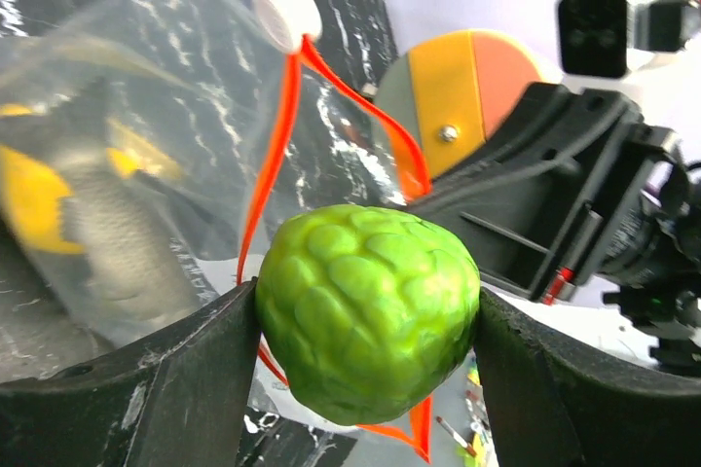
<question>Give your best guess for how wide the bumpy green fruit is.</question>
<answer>~6.4 cm</answer>
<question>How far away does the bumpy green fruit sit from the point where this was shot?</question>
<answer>~10.7 cm</answer>
